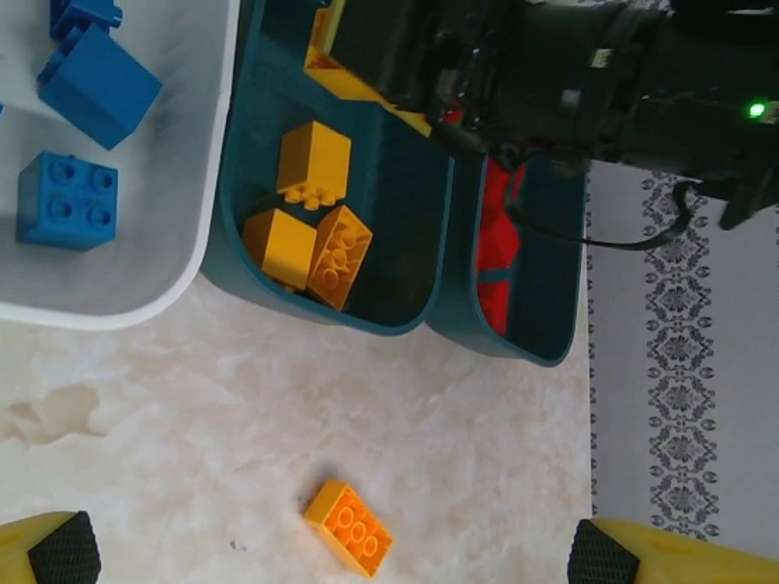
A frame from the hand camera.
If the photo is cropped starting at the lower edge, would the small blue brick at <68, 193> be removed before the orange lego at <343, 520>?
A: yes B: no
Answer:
B
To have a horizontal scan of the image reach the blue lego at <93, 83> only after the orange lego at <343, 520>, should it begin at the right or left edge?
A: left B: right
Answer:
B
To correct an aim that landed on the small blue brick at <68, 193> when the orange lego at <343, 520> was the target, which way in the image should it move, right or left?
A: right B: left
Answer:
A
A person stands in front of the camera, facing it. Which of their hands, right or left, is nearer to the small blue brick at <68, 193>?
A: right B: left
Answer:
A
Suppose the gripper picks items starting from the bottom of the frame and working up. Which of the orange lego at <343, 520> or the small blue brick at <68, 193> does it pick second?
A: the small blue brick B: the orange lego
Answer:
A
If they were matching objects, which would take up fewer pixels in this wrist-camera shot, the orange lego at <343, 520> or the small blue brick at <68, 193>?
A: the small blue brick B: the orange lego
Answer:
B
